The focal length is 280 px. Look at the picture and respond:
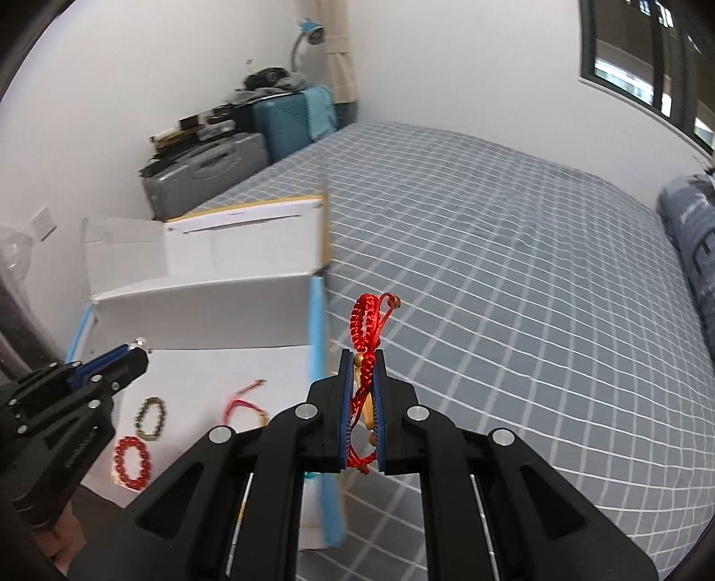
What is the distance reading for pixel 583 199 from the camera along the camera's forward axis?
0.646m

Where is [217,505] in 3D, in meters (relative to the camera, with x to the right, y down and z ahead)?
(-0.032, 0.047, 0.040)

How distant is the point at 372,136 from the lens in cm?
97.6

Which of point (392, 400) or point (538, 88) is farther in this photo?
point (538, 88)

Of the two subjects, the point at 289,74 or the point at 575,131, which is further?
the point at 289,74

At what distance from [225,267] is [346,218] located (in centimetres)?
27.7

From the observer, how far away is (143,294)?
243mm

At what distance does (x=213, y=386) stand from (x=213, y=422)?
0.048 m

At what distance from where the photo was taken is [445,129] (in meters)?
0.972

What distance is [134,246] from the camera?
0.342 metres

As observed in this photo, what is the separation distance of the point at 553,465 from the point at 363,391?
0.276 metres

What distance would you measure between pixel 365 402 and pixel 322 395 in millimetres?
34

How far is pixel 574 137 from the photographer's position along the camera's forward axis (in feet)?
2.227

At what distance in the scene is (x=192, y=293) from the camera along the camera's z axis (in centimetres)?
25.3

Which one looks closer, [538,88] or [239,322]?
[239,322]

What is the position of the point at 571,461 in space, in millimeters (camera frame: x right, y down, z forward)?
(238, 197, 203)

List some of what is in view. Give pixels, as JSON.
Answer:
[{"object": "cord bracelet", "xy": [367, 331]}]

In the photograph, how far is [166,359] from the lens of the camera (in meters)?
0.313
